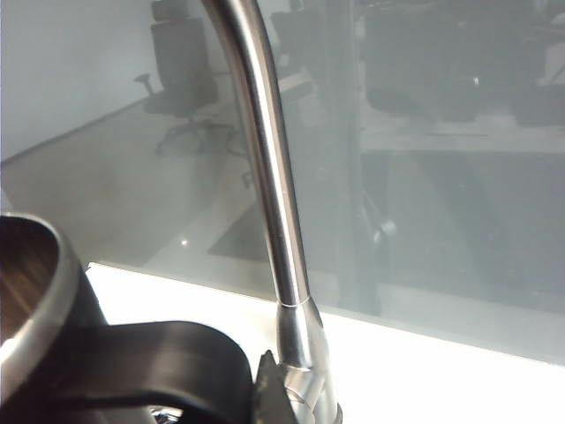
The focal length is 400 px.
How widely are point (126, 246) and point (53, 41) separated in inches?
8.35

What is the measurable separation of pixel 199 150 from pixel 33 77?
0.567 ft

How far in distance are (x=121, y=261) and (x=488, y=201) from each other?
0.387 m

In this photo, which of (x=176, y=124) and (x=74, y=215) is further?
(x=74, y=215)

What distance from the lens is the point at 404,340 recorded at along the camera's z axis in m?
0.356

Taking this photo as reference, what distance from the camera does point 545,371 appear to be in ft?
1.014

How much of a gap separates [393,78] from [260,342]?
0.856 ft

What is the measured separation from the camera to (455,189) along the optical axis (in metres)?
0.276

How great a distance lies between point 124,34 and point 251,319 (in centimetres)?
27.4

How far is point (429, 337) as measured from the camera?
35.1 cm

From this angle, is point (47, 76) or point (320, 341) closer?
point (320, 341)

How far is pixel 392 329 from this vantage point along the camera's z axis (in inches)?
14.26

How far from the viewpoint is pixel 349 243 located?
333 mm

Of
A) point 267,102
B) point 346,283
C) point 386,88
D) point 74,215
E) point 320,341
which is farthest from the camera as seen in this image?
point 74,215

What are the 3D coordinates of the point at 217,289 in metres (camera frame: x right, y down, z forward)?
(-0.076, 0.085, 0.435)

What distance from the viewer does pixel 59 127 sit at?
38.6 cm

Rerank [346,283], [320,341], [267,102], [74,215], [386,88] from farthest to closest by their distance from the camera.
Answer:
[74,215] → [346,283] → [320,341] → [386,88] → [267,102]

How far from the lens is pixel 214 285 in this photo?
0.430m

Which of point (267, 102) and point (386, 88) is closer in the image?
point (267, 102)

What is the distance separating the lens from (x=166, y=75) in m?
0.312

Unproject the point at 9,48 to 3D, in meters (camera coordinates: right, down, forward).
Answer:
(-0.247, -0.145, 0.356)

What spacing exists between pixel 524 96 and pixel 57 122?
0.386 m

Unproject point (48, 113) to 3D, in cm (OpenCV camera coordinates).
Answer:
(-22.7, -9.2, 38.2)
